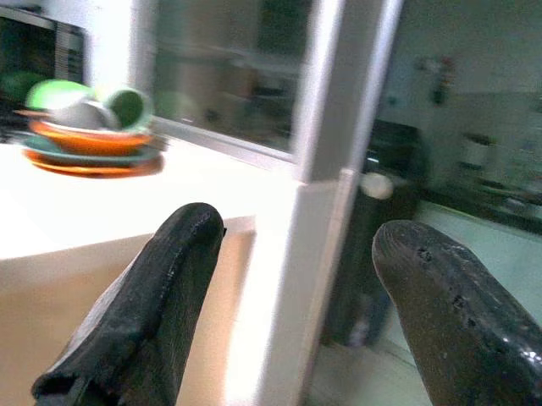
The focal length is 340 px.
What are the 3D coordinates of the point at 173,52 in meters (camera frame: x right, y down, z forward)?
(-0.245, -0.367, 0.845)

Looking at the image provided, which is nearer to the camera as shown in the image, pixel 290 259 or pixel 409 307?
pixel 409 307

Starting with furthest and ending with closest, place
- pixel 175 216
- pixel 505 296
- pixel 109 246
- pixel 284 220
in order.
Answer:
1. pixel 284 220
2. pixel 109 246
3. pixel 175 216
4. pixel 505 296

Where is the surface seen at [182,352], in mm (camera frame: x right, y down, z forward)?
(-19, 33, 74)

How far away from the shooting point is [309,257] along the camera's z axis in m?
0.592

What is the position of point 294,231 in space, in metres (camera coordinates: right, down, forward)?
(0.036, 0.049, 0.543)

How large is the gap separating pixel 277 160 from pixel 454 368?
1.663 ft

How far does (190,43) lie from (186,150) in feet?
0.952

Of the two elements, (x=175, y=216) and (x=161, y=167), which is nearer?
(x=175, y=216)

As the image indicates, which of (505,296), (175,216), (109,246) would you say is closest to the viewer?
(505,296)

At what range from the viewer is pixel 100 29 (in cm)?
82.2

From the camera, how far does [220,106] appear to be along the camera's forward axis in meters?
0.817

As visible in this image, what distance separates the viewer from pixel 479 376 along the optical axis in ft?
0.199

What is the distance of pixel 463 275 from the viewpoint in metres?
0.068

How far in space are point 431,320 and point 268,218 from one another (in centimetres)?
47.1

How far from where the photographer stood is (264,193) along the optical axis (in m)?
0.557

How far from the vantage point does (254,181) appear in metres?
0.580

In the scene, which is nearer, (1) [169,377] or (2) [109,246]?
(1) [169,377]

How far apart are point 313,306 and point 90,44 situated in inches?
32.22

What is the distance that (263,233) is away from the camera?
0.549 metres

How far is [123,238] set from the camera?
0.380 m

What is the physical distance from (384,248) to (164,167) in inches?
24.86

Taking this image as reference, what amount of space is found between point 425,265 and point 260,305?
0.521m
